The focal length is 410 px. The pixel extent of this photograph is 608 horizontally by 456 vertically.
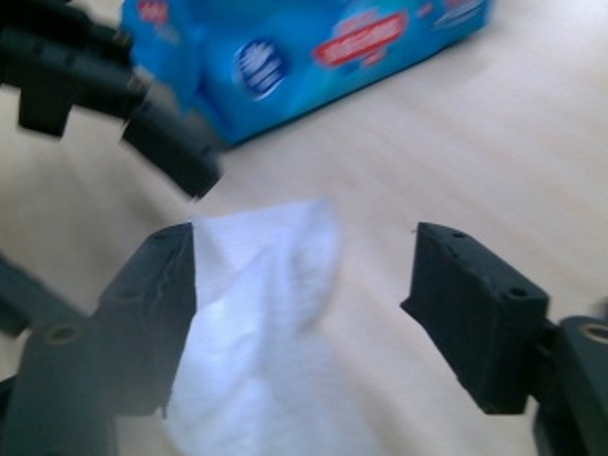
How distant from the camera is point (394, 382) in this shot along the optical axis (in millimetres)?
149

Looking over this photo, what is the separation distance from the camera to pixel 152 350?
0.066 meters

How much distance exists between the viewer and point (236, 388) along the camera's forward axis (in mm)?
151

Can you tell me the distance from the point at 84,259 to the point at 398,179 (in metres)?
0.158

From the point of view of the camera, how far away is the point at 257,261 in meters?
0.184

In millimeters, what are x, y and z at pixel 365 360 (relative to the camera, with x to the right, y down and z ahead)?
(22, 49, 154)

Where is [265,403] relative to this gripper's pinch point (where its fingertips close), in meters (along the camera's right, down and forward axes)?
(-0.013, 0.057, 0.034)

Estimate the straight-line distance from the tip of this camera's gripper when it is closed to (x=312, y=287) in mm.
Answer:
65

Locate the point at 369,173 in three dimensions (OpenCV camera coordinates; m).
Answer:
(0.032, -0.027, 0.210)

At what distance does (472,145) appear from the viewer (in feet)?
0.711

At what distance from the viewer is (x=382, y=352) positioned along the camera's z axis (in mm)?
156

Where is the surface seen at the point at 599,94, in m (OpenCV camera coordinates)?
(0.156, -0.071, 0.232)

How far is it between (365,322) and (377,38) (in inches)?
6.43

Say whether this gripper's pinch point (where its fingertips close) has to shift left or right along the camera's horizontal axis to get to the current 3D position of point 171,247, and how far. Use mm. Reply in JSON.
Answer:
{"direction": "left", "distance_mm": 26}

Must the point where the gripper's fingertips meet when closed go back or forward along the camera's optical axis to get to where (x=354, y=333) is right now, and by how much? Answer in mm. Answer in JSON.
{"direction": "forward", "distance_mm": 48}

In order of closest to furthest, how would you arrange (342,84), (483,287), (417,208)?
(483,287) < (417,208) < (342,84)

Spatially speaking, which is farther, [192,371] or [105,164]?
[105,164]

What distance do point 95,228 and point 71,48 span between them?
0.301 feet

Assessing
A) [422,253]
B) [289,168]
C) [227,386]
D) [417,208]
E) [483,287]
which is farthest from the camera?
[289,168]

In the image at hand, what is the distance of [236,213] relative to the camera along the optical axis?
0.662 ft

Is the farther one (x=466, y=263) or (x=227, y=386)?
(x=227, y=386)

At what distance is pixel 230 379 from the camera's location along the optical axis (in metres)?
0.153

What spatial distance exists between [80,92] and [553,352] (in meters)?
0.154

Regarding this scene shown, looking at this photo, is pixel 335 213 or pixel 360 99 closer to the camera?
pixel 335 213

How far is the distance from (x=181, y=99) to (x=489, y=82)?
175 mm

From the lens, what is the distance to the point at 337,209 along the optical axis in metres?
0.198

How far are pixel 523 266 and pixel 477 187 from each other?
44mm
